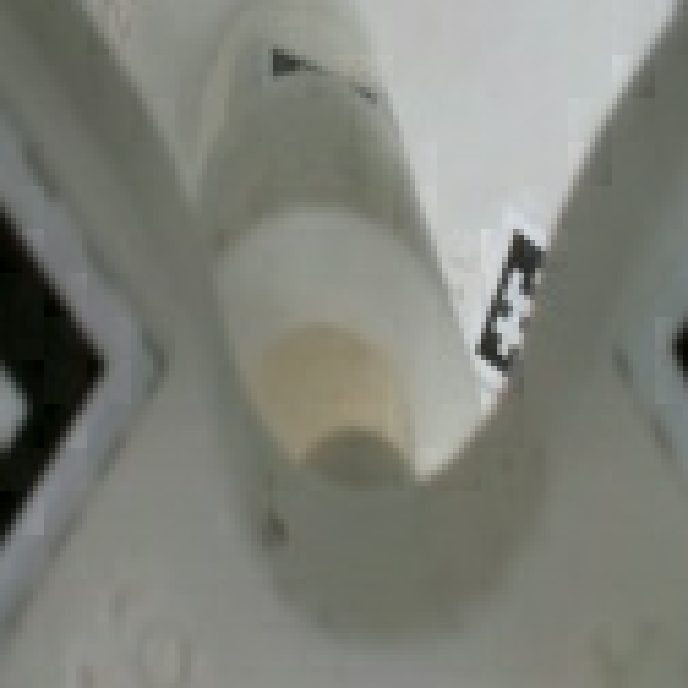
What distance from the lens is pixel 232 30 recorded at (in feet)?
0.620

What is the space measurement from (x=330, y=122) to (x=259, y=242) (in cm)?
2.6

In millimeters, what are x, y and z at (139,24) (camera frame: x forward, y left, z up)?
(190, 46, 40)

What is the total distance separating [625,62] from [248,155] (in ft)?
0.371

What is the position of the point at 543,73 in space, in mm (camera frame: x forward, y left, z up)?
(200, -46, 35)

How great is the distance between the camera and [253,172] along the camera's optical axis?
0.117 meters

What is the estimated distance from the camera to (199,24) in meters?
0.191

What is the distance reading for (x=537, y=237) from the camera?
0.210 m

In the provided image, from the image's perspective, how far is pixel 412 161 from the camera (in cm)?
20.2

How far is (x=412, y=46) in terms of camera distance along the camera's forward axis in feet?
0.645

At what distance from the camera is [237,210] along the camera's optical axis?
0.366 feet

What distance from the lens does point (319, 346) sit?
0.348 ft

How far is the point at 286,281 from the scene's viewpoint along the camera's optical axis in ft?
0.348

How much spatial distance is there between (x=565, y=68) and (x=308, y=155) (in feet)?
0.338

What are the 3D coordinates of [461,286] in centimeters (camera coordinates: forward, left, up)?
(21.0, -2.8, 0.8)

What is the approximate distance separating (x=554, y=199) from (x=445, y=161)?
27 mm
